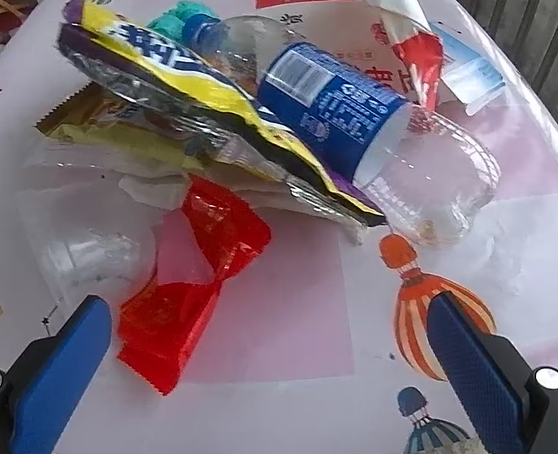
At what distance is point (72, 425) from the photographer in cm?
16.8

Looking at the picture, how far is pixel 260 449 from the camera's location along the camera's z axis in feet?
0.553

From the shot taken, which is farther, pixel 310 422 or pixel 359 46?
pixel 359 46

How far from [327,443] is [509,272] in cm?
15.0

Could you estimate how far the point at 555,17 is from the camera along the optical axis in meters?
0.818

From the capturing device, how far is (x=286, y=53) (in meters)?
0.219

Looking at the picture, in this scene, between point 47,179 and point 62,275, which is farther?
point 47,179

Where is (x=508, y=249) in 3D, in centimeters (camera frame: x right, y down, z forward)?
(14.9, 1.7, 22.8)

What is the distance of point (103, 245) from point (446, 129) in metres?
0.213

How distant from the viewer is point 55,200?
0.801 ft

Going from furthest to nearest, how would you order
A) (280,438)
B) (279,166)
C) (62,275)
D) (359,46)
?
1. (359,46)
2. (62,275)
3. (280,438)
4. (279,166)

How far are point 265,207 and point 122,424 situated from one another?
15.0 centimetres

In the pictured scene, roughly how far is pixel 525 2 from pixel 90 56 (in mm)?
1340

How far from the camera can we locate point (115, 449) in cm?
16.4

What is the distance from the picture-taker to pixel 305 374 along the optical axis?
0.190 meters

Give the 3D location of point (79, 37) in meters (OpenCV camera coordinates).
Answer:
(-0.058, -0.054, 0.096)

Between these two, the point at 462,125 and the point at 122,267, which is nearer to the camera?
the point at 122,267

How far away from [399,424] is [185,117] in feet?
0.557

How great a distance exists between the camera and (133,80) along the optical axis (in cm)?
10.9

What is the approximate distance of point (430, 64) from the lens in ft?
0.716

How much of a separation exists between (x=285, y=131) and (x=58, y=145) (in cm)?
21.4

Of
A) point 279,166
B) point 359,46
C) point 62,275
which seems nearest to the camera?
point 279,166

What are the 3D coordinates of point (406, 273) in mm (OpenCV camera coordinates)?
(73, 27, 221)
